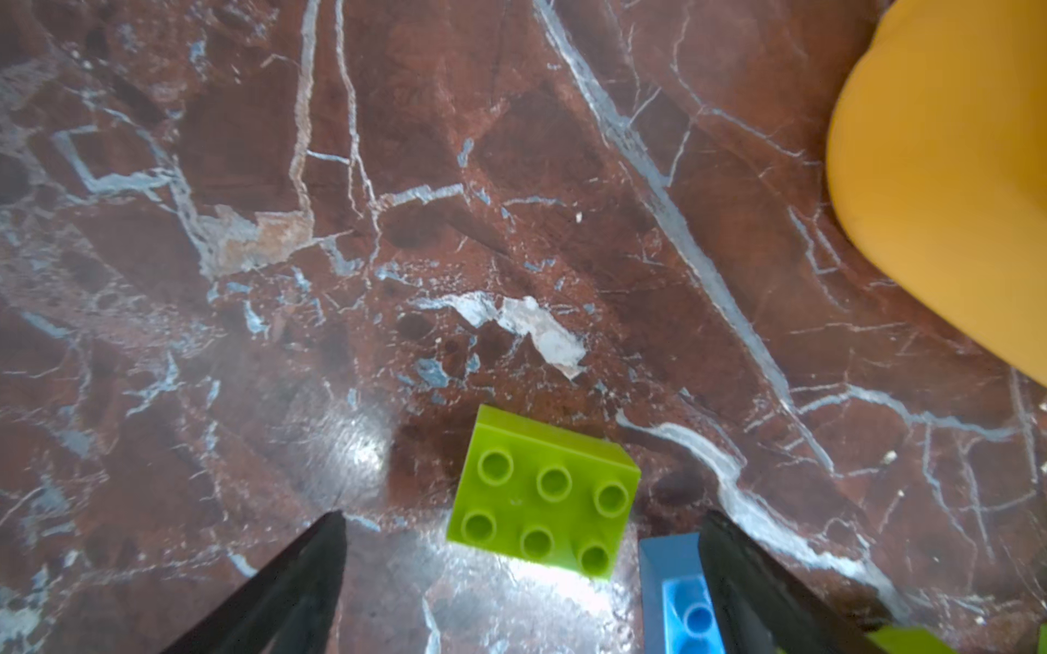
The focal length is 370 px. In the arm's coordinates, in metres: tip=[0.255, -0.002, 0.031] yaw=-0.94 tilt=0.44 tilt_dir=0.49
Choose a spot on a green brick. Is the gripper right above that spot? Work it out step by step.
Green brick: at (547, 489)
Going straight down, the gripper lands at: (517, 524)
Offset right in the image ≈ 0.008 m
Offset up in the image ≈ 0.010 m
Image right, in the arm's axes = (cos(yaw), sin(yaw)) = (cos(-0.94), sin(-0.94)) = (0.590, -0.808)
Image up, in the arm's axes = (-sin(yaw), cos(yaw)) = (0.808, 0.590)
Move = offset right · image right + offset up · image up = 0.008 · (0.590, -0.808) + 0.010 · (0.808, 0.590) = (0.013, -0.001) m
Goal = tip + move = (0.255, -0.002) + (0.013, -0.001) = (0.268, -0.003) m
Distance to move = √(0.013² + (-0.001)²) = 0.013 m
Lined up (within 0.02 m)? 0.013 < 0.02, so yes
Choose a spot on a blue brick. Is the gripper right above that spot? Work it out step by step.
Blue brick: at (681, 630)
Going straight down, the gripper lands at: (517, 524)
Offset right in the image ≈ 0.047 m
Offset up in the image ≈ -0.031 m
Image right, in the arm's axes = (cos(yaw), sin(yaw)) = (cos(-0.94), sin(-0.94)) = (0.590, -0.808)
Image up, in the arm's axes = (-sin(yaw), cos(yaw)) = (0.808, 0.590)
Move = offset right · image right + offset up · image up = 0.047 · (0.590, -0.808) + (-0.031) · (0.808, 0.590) = (0.003, -0.056) m
Goal = tip + move = (0.255, -0.002) + (0.003, -0.056) = (0.258, -0.058) m
Distance to move = √(0.003² + (-0.056)²) = 0.056 m
Lined up (within 0.02 m)? 0.056 ≥ 0.02, so no
